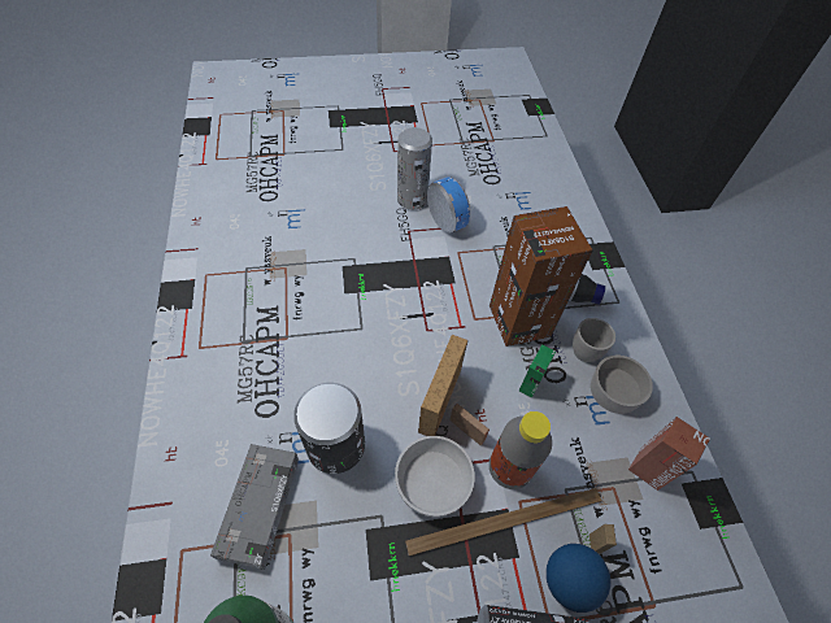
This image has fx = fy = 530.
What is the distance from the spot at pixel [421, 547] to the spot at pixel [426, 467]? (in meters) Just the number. 0.091
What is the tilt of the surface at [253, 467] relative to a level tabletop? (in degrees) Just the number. 0
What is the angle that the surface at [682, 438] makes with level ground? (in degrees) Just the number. 0
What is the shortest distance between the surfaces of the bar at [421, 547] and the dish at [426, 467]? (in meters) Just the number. 0.017
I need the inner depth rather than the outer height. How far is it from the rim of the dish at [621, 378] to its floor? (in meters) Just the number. 0.027
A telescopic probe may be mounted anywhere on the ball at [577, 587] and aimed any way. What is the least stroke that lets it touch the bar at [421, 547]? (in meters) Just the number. 0.043
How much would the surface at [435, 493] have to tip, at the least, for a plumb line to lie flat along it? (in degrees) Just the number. 90
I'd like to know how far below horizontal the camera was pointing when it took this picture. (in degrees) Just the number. 56
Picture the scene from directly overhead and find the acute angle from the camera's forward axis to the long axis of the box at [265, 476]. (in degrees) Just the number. 7
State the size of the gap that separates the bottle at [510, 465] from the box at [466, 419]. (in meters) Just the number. 0.017
